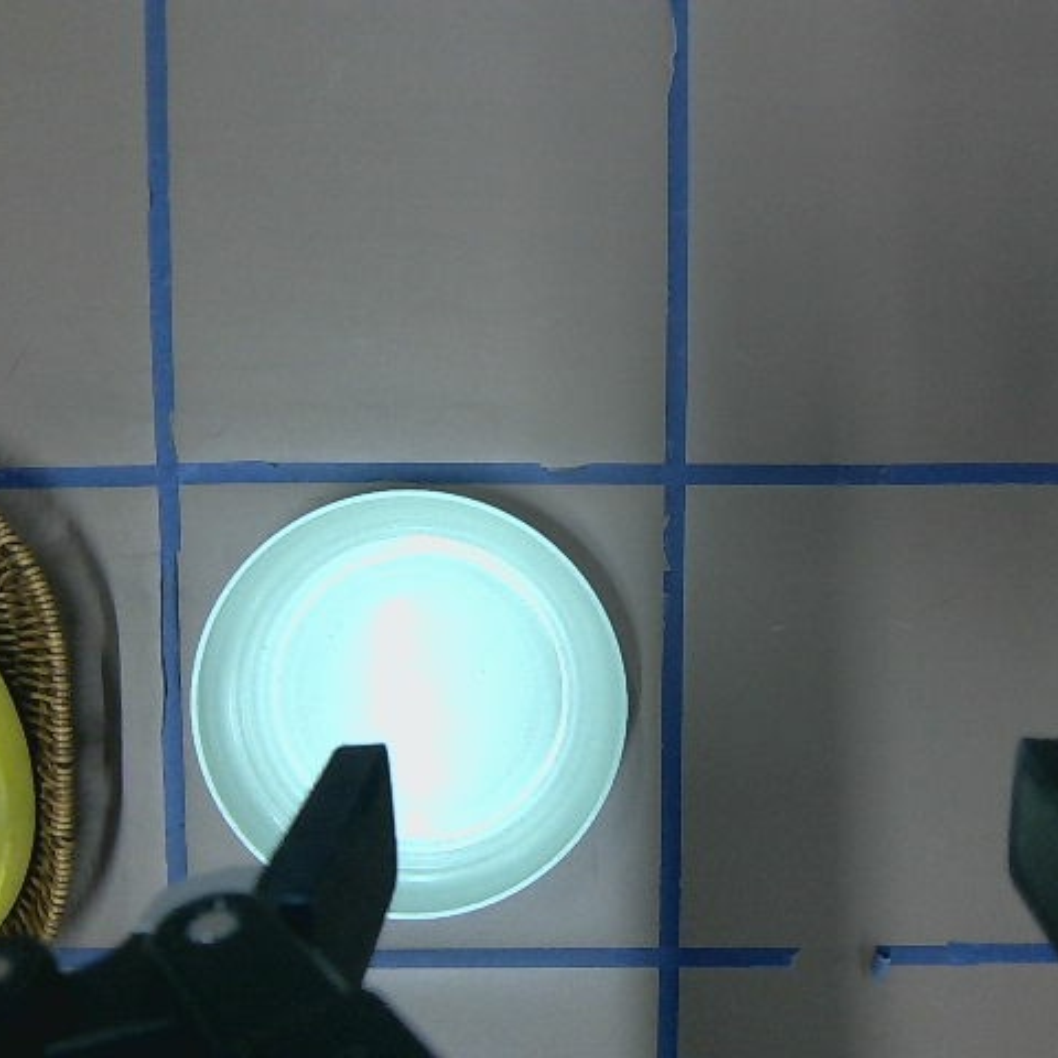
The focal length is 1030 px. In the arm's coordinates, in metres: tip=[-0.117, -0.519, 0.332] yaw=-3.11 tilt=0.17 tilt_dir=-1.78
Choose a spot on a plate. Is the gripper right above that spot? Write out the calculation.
Plate: at (404, 618)
Where the gripper would land: (640, 575)
Gap right in the image ≈ -0.111 m
Gap up in the image ≈ -0.018 m
Image right, in the arm's axes = (cos(yaw), sin(yaw)) = (cos(-3.11), sin(-3.11)) = (-1.000, -0.032)
Image up, in the arm's axes = (-sin(yaw), cos(yaw)) = (0.032, -1.000)
Move = gap right × image right + gap up × image up = -0.111 × (-1.000, -0.032) + (-0.018) × (0.032, -1.000) = (0.110, 0.022) m
Target = tip + move = (-0.117, -0.519) + (0.110, 0.022) = (-0.007, -0.497) m
Distance to move = √(0.110² + 0.022²) = 0.112 m
Lined up (within 0.02 m)? 0.112 ≥ 0.02, so no
